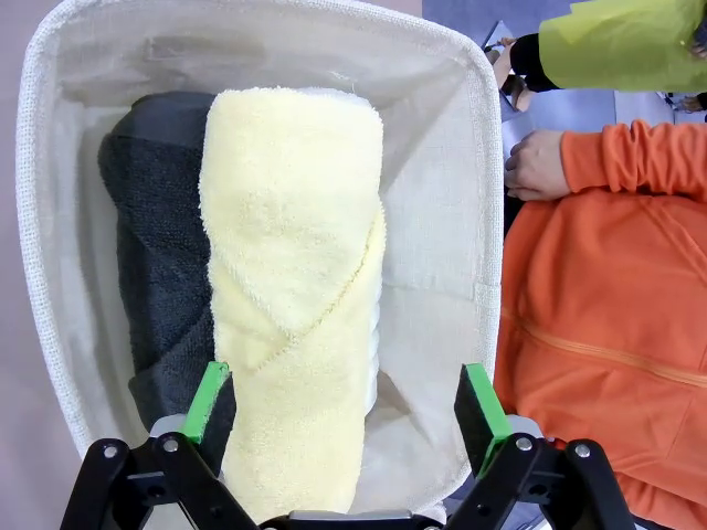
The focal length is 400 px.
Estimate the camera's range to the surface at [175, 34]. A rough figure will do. 0.14m
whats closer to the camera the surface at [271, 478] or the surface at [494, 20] the surface at [271, 478]
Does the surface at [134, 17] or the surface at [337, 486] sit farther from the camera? the surface at [337, 486]
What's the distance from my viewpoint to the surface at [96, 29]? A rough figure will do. 0.11m
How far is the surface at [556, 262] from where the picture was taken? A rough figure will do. 0.44m
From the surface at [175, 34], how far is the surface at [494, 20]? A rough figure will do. 1.84m
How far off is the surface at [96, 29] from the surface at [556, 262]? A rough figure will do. 0.48m
